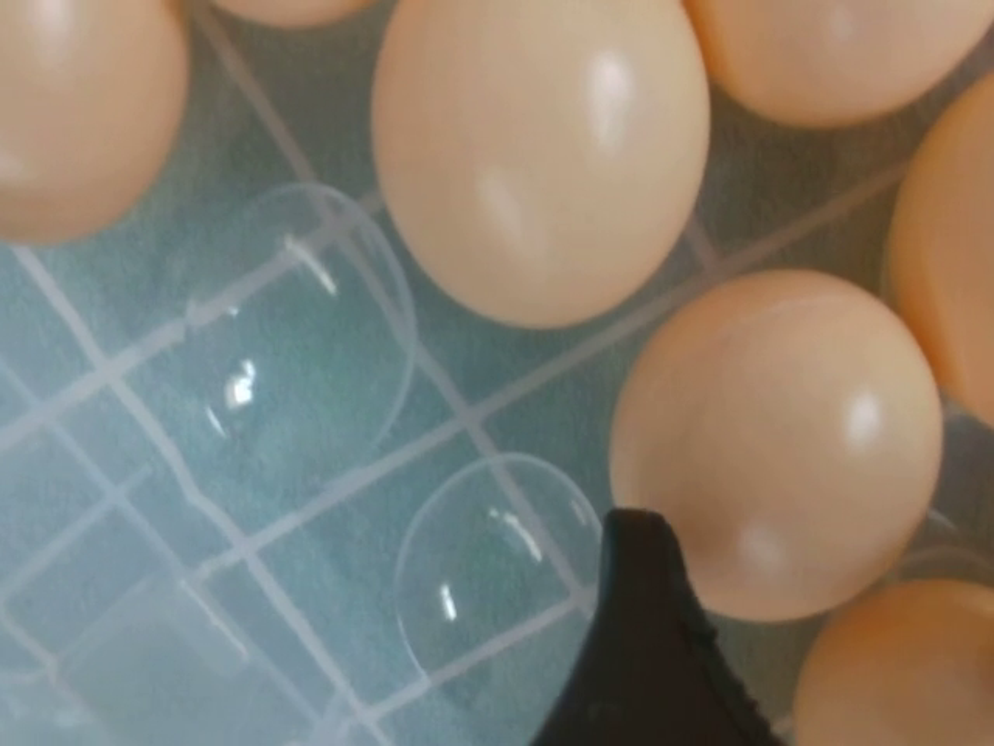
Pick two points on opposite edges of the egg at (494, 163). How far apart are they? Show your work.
Real size ≈ 4.1 cm
Opposite edges: (376, 163), (704, 163)
Size in the image = 704 − 376 = 328 px
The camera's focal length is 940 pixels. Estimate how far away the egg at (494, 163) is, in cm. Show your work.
Depth = focal length × real size / size in the image = 940 × 4.1 / 328 = 11.7 cm
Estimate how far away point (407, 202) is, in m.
0.119
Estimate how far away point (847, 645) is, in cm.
13.8
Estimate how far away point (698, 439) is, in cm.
12.1
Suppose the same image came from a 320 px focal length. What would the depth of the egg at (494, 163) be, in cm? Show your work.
Depth = focal length × real size / size in the image = 320 × 4.1 / 328 = 4.0 cm
